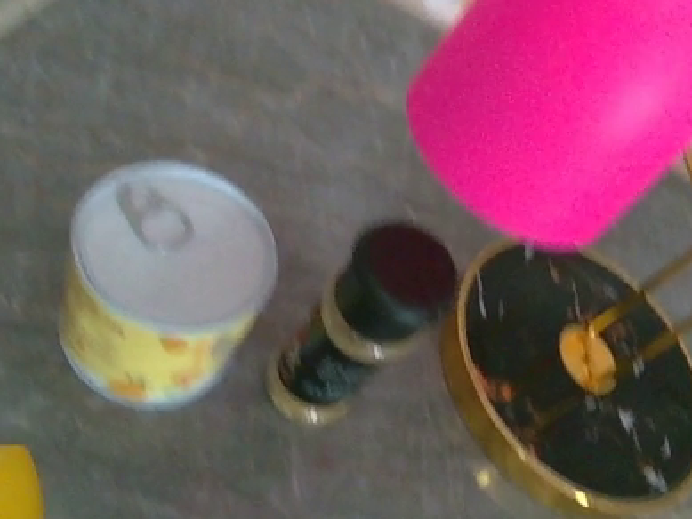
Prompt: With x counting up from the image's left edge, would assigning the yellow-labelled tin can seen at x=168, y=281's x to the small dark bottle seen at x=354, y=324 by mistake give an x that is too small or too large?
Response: too small

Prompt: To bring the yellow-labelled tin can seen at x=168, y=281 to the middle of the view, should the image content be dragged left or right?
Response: right

